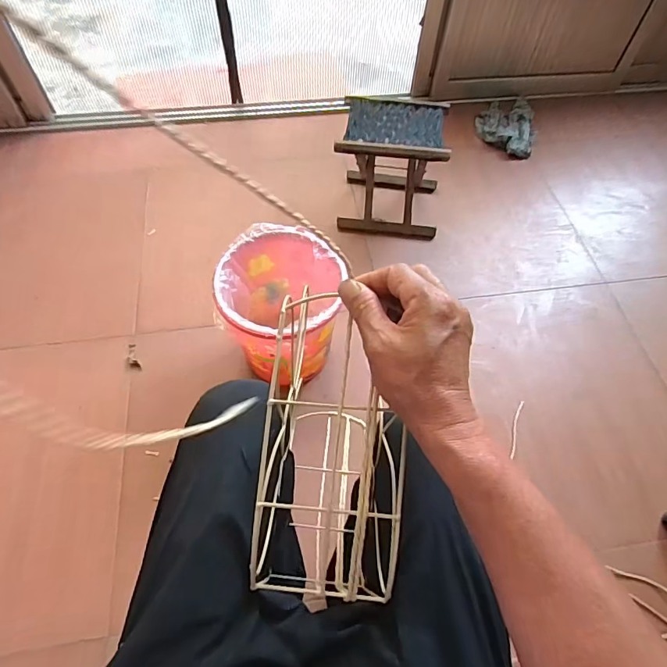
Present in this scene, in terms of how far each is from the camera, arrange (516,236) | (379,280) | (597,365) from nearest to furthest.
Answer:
(379,280) → (597,365) → (516,236)

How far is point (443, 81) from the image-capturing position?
1.481m

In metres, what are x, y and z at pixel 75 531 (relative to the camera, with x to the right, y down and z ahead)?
(-0.473, 0.363, 0.836)

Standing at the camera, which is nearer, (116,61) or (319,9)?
(116,61)

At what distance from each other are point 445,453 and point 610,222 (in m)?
1.220

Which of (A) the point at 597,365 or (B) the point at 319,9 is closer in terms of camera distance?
(A) the point at 597,365

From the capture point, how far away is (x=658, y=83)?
1503 millimetres

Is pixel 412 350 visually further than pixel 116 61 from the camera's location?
No

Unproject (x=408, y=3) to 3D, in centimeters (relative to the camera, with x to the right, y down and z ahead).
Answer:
(33.3, -147.3, 203.7)

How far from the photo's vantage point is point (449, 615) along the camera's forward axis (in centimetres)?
39.8

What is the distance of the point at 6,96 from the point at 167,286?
0.830 meters

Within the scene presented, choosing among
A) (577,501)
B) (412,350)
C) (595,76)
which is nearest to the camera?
(412,350)

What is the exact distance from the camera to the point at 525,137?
4.513ft

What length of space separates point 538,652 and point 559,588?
46 millimetres

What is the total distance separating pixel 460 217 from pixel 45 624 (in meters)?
1.290

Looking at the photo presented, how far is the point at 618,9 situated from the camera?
133.2cm

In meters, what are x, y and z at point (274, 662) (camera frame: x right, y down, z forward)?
(-0.051, 0.285, 0.395)

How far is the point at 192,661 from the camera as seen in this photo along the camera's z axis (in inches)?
14.70

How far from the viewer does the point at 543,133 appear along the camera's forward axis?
4.746 ft

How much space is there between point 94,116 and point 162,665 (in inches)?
63.27

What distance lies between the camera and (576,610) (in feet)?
0.908

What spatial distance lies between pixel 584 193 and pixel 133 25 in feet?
6.679

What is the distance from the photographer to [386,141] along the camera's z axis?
1.066m
